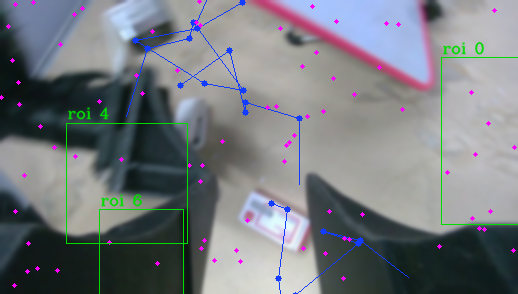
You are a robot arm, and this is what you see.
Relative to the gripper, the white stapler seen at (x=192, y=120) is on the left.
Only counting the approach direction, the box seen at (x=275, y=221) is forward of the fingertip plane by 4 cm.
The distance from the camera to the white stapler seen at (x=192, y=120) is 33 cm.
